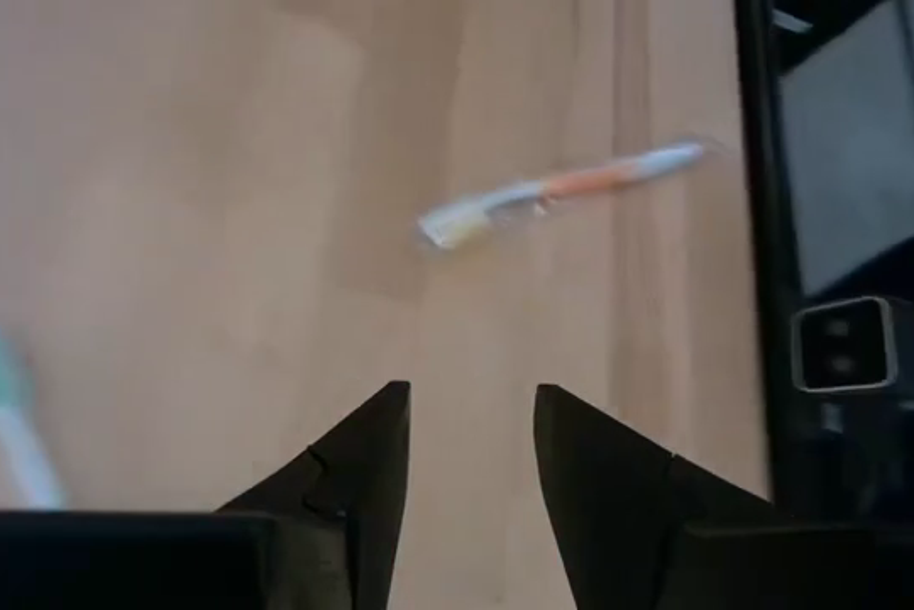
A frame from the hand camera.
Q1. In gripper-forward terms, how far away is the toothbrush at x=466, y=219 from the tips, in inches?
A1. roughly 6.1 in

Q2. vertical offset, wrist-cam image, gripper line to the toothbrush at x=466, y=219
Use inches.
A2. 0.3 in up

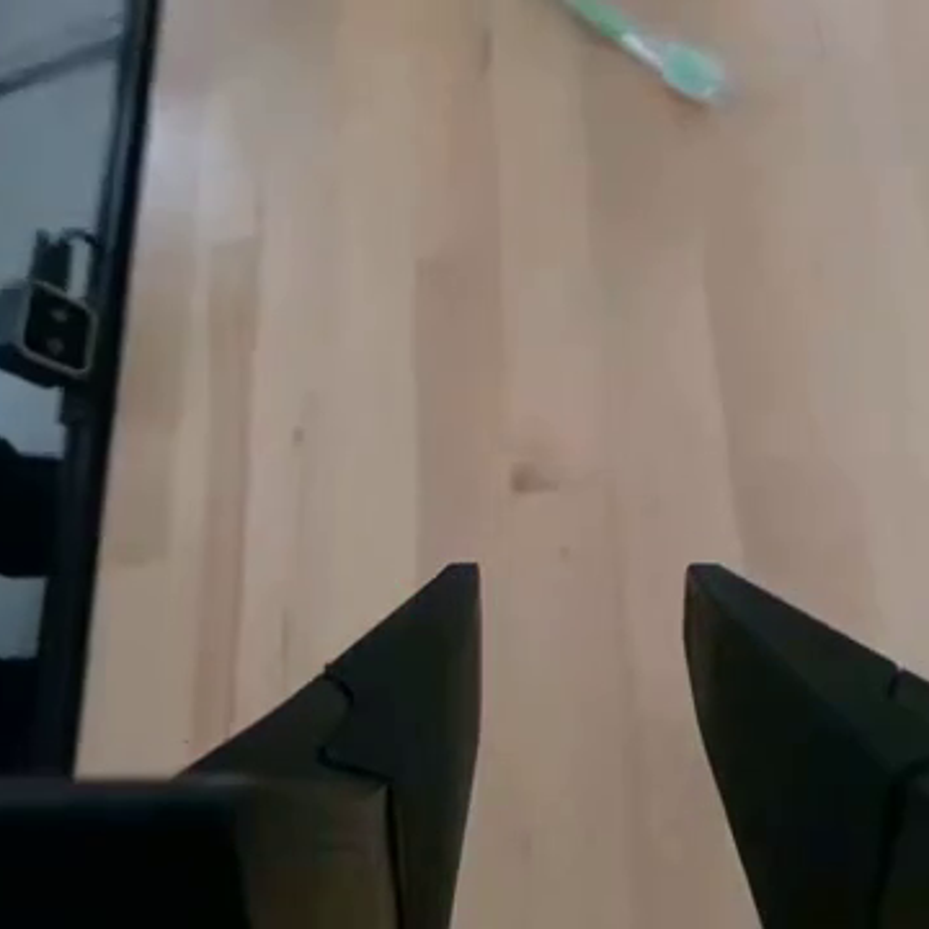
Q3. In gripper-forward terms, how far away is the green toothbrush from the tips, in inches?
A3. roughly 13.4 in

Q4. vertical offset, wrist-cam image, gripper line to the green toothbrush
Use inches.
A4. 3.6 in up

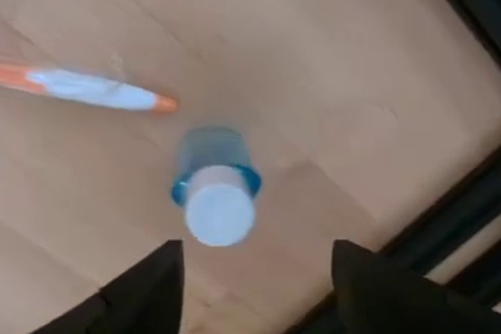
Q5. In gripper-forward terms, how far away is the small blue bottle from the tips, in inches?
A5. roughly 1.0 in

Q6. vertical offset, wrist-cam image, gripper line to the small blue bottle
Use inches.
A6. 0.5 in up

